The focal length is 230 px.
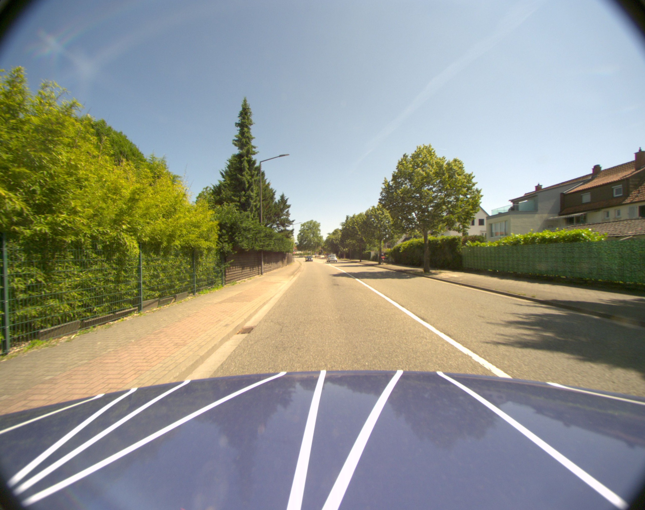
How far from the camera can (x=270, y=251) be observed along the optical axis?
18.3 meters

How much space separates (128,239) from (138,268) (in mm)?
779

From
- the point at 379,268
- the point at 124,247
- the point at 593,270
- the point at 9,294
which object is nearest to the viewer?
the point at 9,294

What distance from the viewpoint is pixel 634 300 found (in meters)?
7.01

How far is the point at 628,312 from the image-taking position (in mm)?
5510

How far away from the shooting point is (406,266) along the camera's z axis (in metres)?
23.9

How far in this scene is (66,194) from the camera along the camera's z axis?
4.40 metres

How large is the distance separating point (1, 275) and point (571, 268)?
16127mm

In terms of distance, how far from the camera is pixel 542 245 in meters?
10.4

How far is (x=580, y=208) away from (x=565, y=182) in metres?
8.29

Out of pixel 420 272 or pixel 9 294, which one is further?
pixel 420 272

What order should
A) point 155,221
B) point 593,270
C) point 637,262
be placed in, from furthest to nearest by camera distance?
point 593,270 > point 637,262 > point 155,221

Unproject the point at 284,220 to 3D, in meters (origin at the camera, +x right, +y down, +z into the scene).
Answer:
(-5.20, -4.94, 30.09)

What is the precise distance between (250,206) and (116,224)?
12.9m

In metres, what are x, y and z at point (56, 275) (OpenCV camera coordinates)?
(-5.08, 0.35, 4.31)

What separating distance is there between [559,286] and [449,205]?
6.20 m

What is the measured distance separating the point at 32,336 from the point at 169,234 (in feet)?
11.6

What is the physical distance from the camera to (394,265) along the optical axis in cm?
2560

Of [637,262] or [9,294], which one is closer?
[9,294]

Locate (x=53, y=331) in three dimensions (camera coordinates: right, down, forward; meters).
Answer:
(-5.28, 1.44, 4.43)

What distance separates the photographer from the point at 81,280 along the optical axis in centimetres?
475

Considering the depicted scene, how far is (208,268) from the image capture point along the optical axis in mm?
9679
